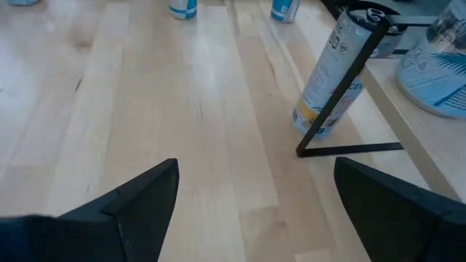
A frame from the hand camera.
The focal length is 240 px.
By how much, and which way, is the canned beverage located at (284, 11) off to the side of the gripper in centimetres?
9.0 to the right
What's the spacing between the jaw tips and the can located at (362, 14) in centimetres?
18.4
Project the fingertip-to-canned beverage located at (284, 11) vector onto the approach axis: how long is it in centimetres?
41.8
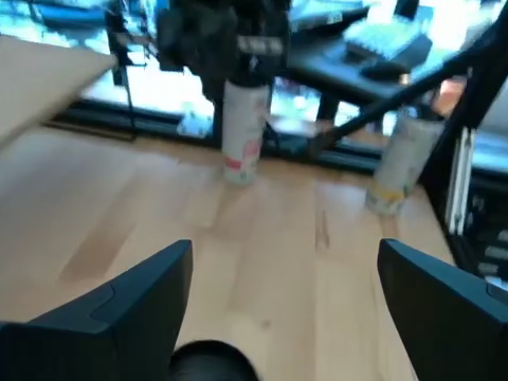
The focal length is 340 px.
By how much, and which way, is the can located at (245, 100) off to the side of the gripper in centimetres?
1.7 to the left
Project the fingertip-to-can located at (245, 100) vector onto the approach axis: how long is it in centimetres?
35.1
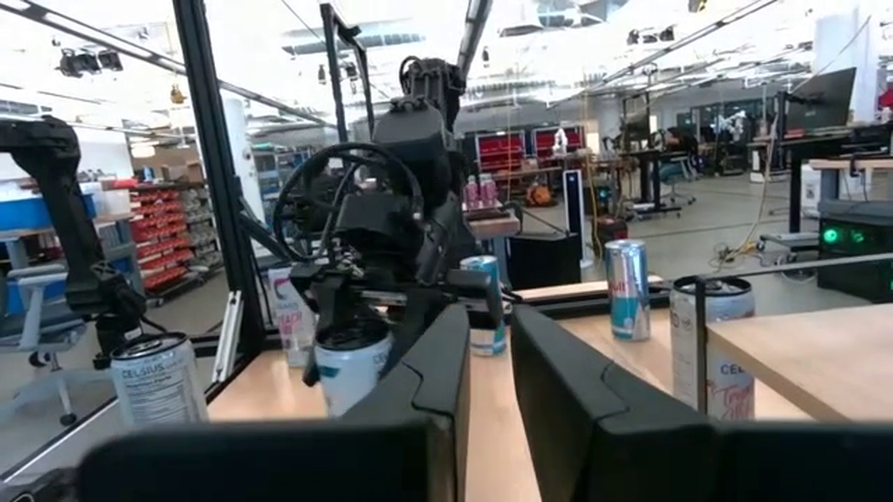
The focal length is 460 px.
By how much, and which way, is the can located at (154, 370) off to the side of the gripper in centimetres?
23.0 to the left
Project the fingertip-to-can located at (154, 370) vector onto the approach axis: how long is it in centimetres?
19.1
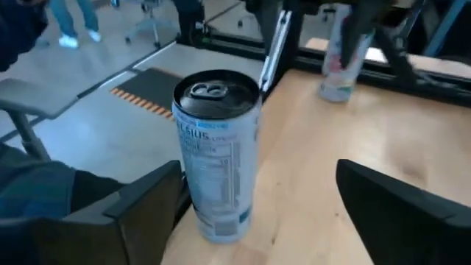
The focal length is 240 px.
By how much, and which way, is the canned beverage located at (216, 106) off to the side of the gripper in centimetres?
2.1 to the left
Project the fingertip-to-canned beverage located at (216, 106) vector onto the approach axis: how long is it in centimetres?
4.4
